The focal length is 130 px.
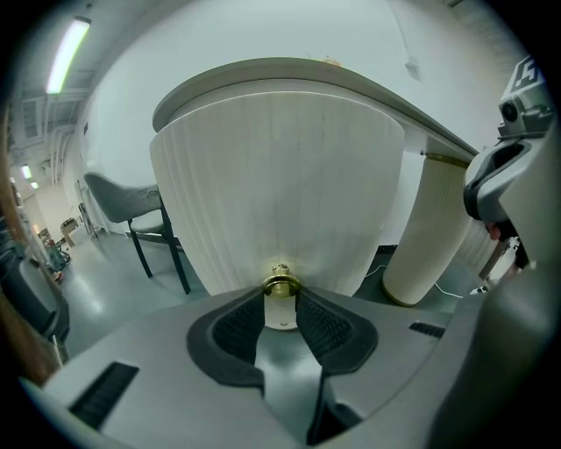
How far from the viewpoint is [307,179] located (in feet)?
0.314

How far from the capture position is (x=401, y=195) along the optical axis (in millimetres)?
658

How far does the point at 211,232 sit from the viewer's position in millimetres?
112

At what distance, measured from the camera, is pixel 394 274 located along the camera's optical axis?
1.847ft

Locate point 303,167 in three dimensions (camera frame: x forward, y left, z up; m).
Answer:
(0.092, -0.017, 0.041)

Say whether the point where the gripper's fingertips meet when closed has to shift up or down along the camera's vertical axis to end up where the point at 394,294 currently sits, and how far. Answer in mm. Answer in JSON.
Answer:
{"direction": "down", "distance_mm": 340}

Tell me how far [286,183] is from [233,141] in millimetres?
50

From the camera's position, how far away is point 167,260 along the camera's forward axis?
948mm

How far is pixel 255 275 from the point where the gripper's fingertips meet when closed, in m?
0.031

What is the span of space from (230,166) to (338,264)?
128 mm

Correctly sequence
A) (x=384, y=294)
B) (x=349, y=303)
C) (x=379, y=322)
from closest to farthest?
(x=379, y=322)
(x=349, y=303)
(x=384, y=294)

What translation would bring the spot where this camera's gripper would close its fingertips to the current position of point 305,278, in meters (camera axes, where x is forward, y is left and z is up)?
(0.006, -0.015, 0.002)

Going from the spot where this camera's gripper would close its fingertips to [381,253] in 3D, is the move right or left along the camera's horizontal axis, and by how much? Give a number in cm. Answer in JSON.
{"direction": "right", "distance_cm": 78.7}

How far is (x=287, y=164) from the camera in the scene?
91 mm

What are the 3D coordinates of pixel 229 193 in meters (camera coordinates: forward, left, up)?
(0.099, 0.040, 0.023)

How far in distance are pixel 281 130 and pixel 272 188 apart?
42 millimetres

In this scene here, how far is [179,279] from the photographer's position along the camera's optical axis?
0.785m

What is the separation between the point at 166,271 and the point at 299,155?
127.3 cm

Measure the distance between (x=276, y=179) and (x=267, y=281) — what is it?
0.273 ft

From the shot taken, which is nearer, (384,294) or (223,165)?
(223,165)

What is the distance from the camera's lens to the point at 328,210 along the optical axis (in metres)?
0.104

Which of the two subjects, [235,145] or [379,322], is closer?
[379,322]

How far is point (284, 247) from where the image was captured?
0.109m

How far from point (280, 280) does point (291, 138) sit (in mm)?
110

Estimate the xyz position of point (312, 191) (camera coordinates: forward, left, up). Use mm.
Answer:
(99, -25, 24)

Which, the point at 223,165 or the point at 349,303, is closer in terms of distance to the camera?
the point at 349,303

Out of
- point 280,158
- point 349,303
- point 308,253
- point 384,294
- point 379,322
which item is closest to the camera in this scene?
point 379,322
